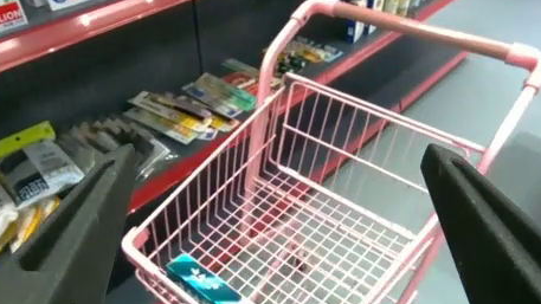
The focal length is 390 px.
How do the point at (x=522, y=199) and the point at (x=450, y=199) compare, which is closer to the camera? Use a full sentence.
Of the point at (x=522, y=199) and the point at (x=450, y=199), the one in front from the camera's view is the point at (x=450, y=199).
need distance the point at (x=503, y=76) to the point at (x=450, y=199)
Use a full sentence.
Measured in 3D, the distance from the point at (x=503, y=76) to the point at (x=450, y=199) is 245.1 centimetres.
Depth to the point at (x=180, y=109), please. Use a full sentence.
The z-distance from the camera to the point at (x=180, y=109) is 111.6 centimetres.
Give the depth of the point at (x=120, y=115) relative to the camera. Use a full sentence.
The z-distance from the camera to the point at (x=120, y=115) is 109.4 centimetres.
